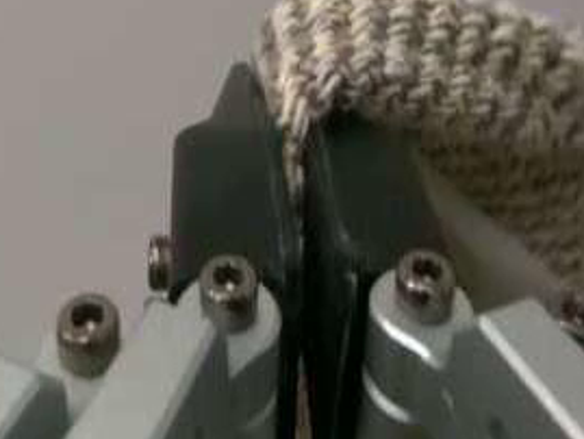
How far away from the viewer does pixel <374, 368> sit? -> 9.3 cm
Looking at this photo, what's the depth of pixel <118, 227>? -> 61.7 cm
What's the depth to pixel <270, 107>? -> 11.9 cm
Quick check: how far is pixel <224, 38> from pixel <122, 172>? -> 12.5 cm
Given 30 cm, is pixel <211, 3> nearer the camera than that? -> no
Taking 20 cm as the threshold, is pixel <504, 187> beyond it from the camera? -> no
